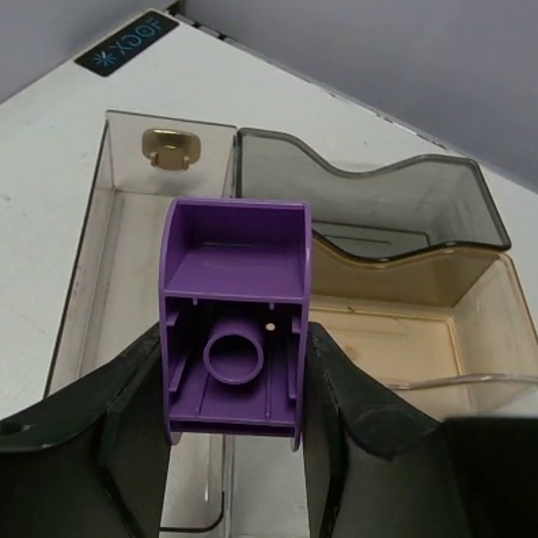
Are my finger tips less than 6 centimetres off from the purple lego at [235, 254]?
Yes.
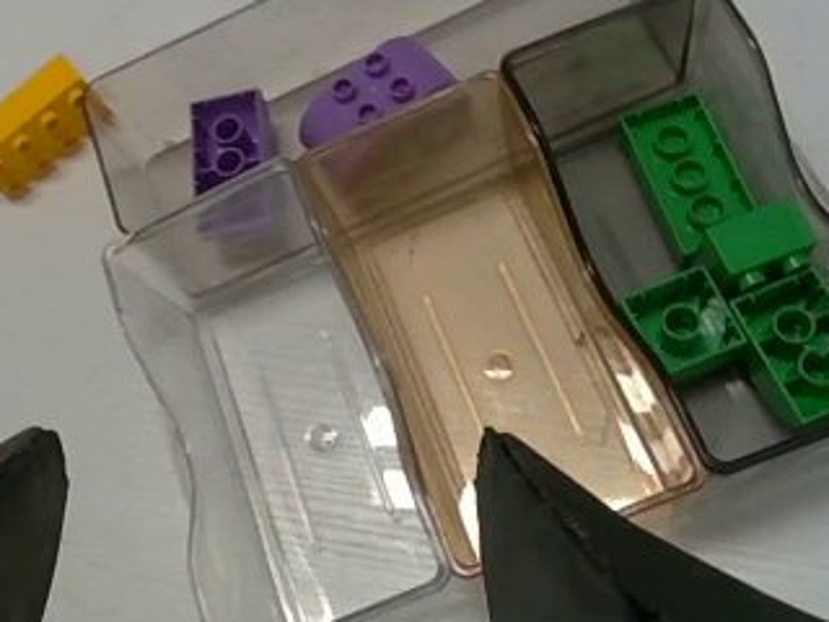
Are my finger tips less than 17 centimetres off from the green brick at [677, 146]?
No.
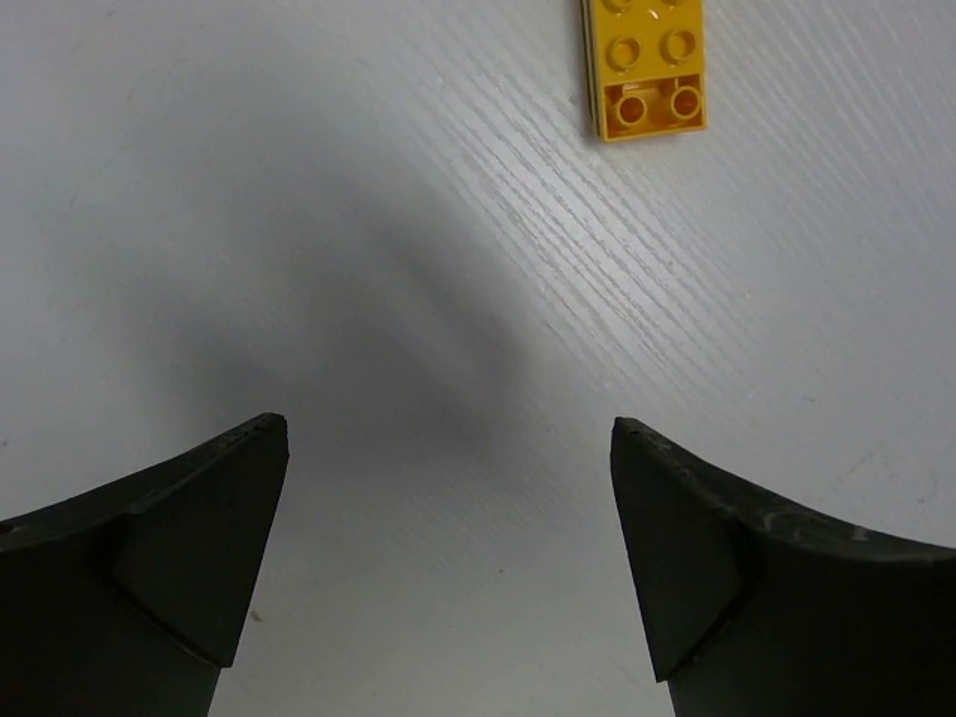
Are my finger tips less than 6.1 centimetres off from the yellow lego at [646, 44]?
No.
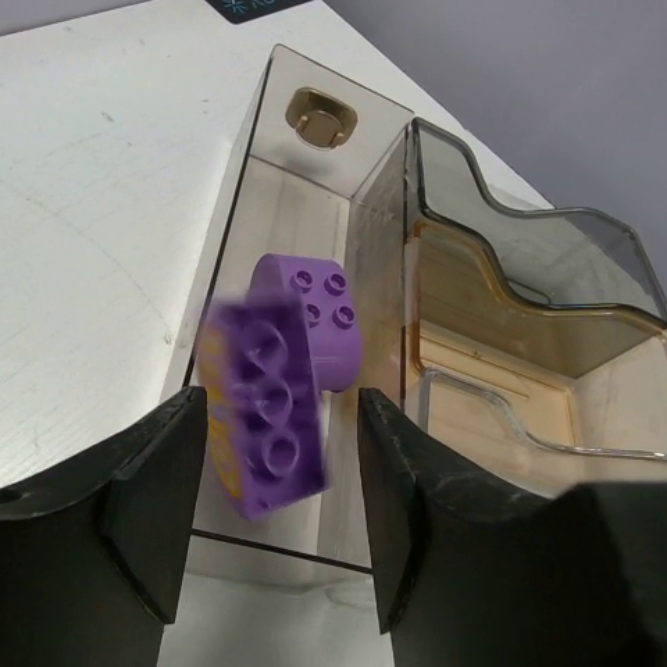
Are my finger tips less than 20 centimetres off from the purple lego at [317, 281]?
Yes.
